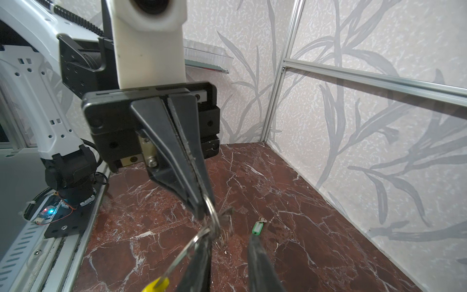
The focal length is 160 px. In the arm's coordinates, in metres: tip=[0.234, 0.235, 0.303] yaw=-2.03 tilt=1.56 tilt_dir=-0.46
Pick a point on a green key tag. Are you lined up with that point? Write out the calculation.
Green key tag: pixel (258, 225)
Spot straight below the gripper: below the picture
Error right in the picture ≈ 0.133 m
Error up in the picture ≈ 0.252 m
Picture right, in the arm's axes = (cos(yaw), sin(yaw)) = (cos(-2.03), sin(-2.03)) = (-0.443, -0.896)
Picture up, in the arm's axes = (-sin(yaw), cos(yaw)) = (0.896, -0.443)
Move = error right × picture right + error up × picture up = 0.133 × (-0.443, -0.896) + 0.252 × (0.896, -0.443) = (0.167, -0.231) m
New position = tip + move = (0.234, 0.235) + (0.167, -0.231) = (0.401, 0.004) m
Length of the move = √(0.167² + (-0.231)²) = 0.285 m
Lined up (within 0.02 m)? 0.285 ≥ 0.02, so no
